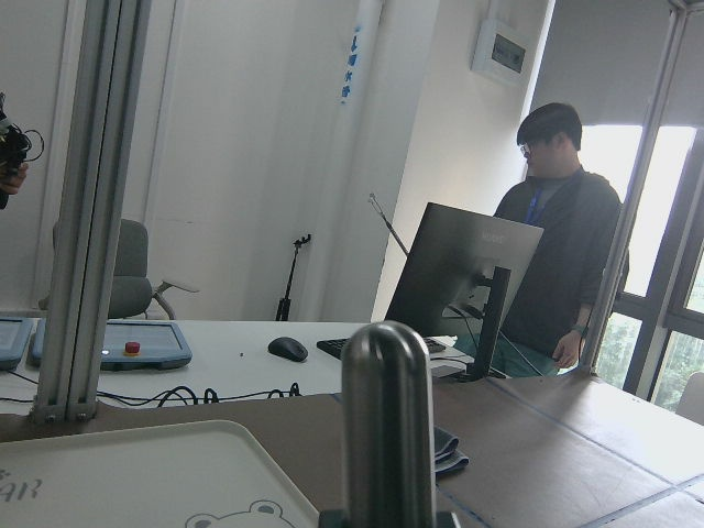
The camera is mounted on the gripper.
proximity winner the spot at [682, 41] vs the spot at [234, 497]	spot at [234, 497]
sensor-to-spot at [540, 444] distance (metres)	0.839
nearer the camera, the spot at [556, 376] or the spot at [322, 429]	spot at [322, 429]
measured distance the spot at [556, 376] to the spot at [322, 429] (metres)	0.771
sensor-to-spot at [466, 37] distance (metres)	2.564
the spot at [87, 117] range from camera (metres)	0.553
